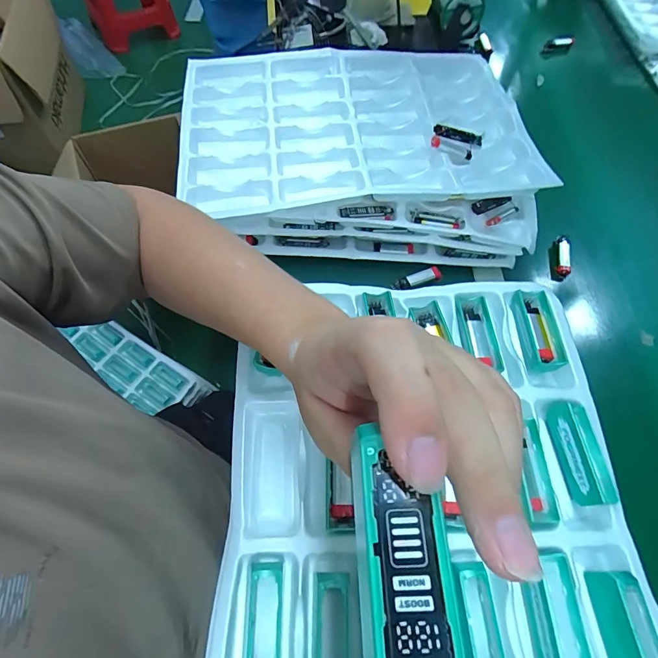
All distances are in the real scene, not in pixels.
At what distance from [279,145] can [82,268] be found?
33.2 cm

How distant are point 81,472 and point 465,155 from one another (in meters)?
0.54

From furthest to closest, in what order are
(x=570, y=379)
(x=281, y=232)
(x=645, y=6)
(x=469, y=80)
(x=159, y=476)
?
1. (x=645, y=6)
2. (x=469, y=80)
3. (x=281, y=232)
4. (x=570, y=379)
5. (x=159, y=476)

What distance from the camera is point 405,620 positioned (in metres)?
0.09

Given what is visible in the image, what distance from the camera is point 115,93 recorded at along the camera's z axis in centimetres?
217.9

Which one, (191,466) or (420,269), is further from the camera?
(420,269)

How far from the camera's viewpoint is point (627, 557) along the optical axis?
0.966 ft

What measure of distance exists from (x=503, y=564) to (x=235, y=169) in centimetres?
52.2

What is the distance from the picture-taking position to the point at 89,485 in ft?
0.75

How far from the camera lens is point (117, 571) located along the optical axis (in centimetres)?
24.1

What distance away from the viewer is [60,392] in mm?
229

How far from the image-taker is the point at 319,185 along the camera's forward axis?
49.3cm

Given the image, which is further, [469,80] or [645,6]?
[645,6]

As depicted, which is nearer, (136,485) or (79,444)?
(79,444)

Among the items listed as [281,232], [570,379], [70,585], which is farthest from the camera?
[281,232]

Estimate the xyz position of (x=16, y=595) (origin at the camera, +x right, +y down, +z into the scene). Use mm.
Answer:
(-145, 124, 181)

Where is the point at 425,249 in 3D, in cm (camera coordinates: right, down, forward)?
(13.0, -10.8, 53.0)

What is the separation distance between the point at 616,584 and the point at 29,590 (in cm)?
36.3

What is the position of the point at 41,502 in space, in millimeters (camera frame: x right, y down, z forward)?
(-144, 87, 196)

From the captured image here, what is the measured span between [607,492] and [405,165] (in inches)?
16.98

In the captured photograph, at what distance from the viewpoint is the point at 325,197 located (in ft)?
1.60

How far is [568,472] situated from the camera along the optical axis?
0.31 m
